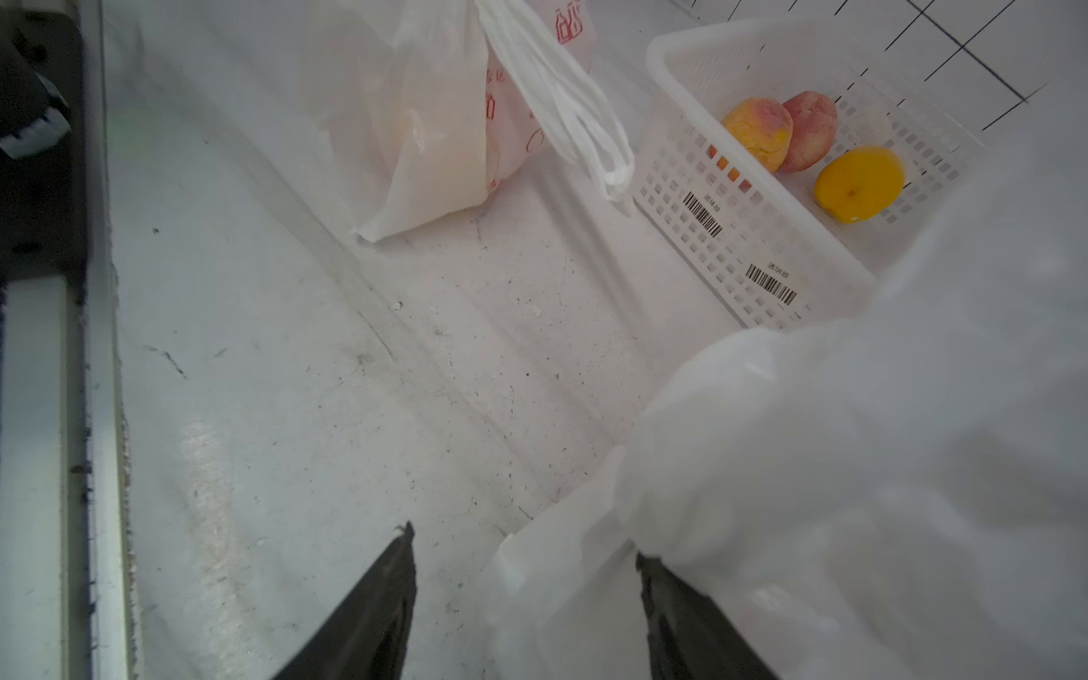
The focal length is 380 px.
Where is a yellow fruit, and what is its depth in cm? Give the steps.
Location: (859, 182)
Opposite edges: (842, 155), (880, 212)
Size in the image = √((880 - 842)² + (212 - 155)²) = 69 px
Real size ≈ 6.6 cm
Depth = focal length · real size / size in the image = 380 · 6.6 / 69 = 36.3 cm
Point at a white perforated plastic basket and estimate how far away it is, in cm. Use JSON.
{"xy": [791, 267], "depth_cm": 24.9}
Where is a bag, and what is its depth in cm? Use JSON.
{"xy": [394, 117], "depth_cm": 20.6}
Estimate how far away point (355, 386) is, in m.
0.213
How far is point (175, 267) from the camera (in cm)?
21.5
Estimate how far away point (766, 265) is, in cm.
26.5
